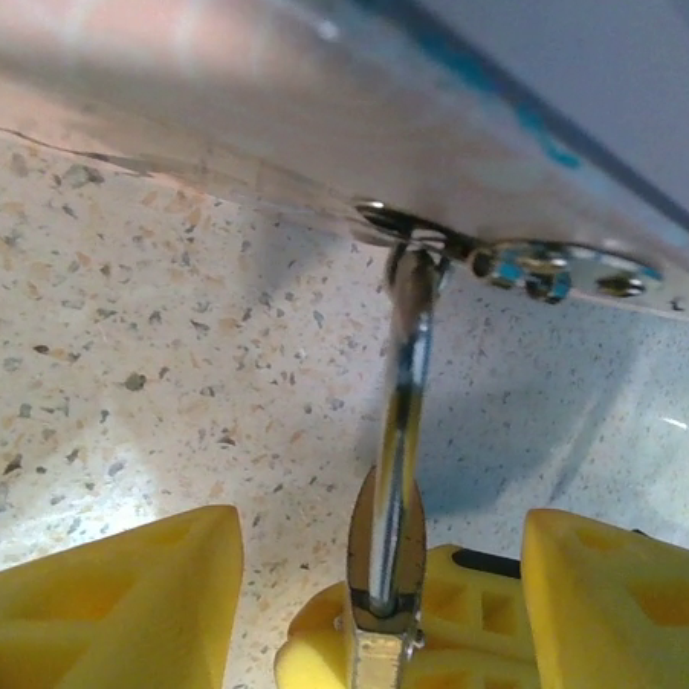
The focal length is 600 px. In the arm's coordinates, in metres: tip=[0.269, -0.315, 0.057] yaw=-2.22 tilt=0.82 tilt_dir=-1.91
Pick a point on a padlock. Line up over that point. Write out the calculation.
Padlock: pixel (388, 567)
Where the gripper would land: (228, 449)
Gap right in the image: about 0.001 m
Gap up in the image: about -0.005 m
Image right, in the arm's axes = (cos(yaw), sin(yaw)) = (cos(-2.22), sin(-2.22)) = (-0.605, -0.797)
Image up, in the arm's axes = (-sin(yaw), cos(yaw)) = (0.797, -0.605)
Move = gap right * image right + gap up * image up = 0.001 * (-0.605, -0.797) + (-0.005) * (0.797, -0.605) = (-0.005, 0.002) m
Target = tip + move = (0.269, -0.315) + (-0.005, 0.002) = (0.264, -0.313) m
Length of the move = sqrt((-0.005)^2 + 0.002^2) = 0.005 m
Lined up already (within 0.02 m)? 0.005 < 0.02, so yes
